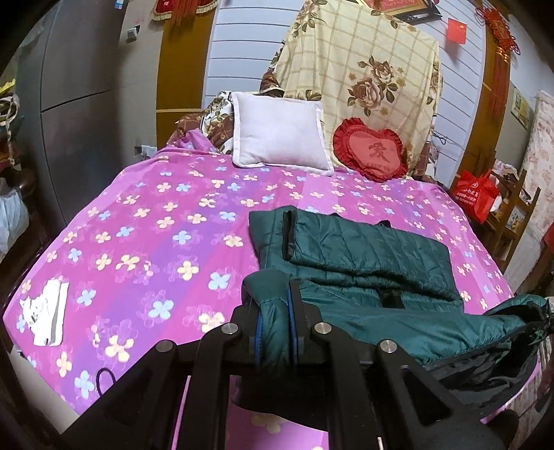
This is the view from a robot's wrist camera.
- If I drew a straight line from the red heart cushion located at (x=374, y=152) to the white pillow located at (x=280, y=138), how long would it be (mm)?
= 537
- Distance from camera: which is greater, the dark green quilted jacket located at (x=366, y=256) or the pink flowered bed located at (x=166, y=221)?
= pink flowered bed
- Does the red heart cushion located at (x=374, y=152) or the white pillow located at (x=280, y=138) sit farther from the camera?
= red heart cushion
- between the point at (x=187, y=151) and the point at (x=113, y=251) which is further from camera
= point at (x=187, y=151)
- When you look at this photo, can you tell me which of the two, the point at (x=260, y=319) or the point at (x=394, y=82), is positioned farther away from the camera that took it?
= point at (x=394, y=82)
- camera to the point at (x=395, y=91) distance pls
Give it in mm.
= 813
- Verify: the point at (x=250, y=137) has smaller depth from the camera than the point at (x=121, y=326).
= Nope.
- how far is the pink flowered bed located at (x=166, y=221) from the dark green quilted jacket located at (x=366, y=256) in real life
Give it in mm.
= 416
